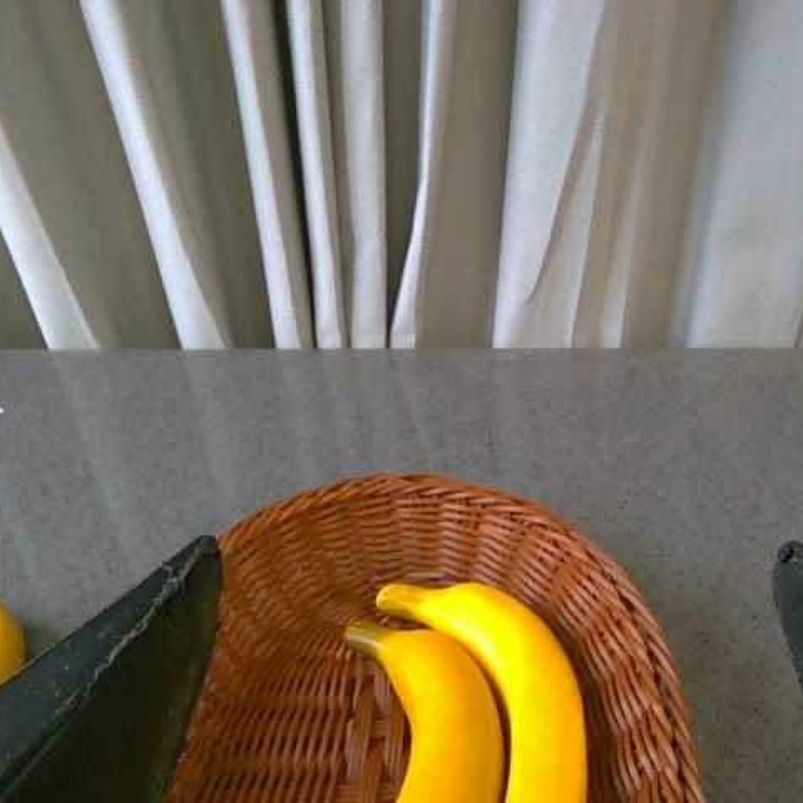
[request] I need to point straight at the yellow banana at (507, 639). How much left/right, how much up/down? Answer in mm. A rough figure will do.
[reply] right by 22 mm and down by 184 mm
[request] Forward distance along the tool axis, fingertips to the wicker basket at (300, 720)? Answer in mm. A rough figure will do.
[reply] 128 mm
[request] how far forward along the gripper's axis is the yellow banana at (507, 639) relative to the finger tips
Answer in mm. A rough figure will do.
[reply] 144 mm
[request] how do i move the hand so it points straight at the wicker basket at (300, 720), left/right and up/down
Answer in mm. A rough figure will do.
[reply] left by 78 mm and down by 223 mm
